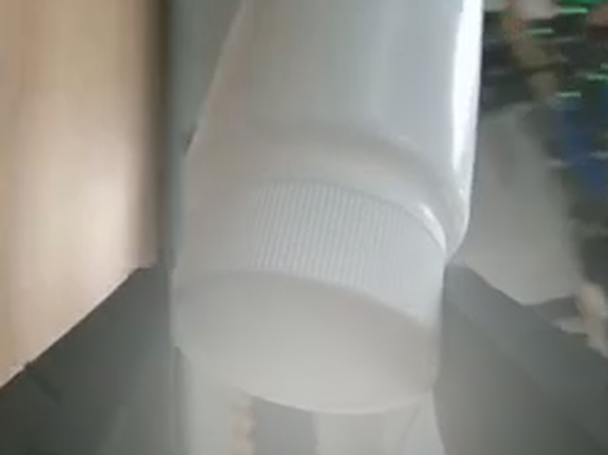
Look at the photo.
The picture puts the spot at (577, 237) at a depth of 182.3 inches.
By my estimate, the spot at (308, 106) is 4.1 inches from the camera.
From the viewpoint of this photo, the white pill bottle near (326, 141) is 4.0 inches away.
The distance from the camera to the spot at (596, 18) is 165.4 inches.
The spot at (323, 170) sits 3.9 inches from the camera.
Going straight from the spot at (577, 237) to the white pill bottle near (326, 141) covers 188.0 inches.
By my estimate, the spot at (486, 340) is 3.5 inches from the camera.
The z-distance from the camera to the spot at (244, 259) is 3.7 inches.
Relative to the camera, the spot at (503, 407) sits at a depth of 3.4 inches.
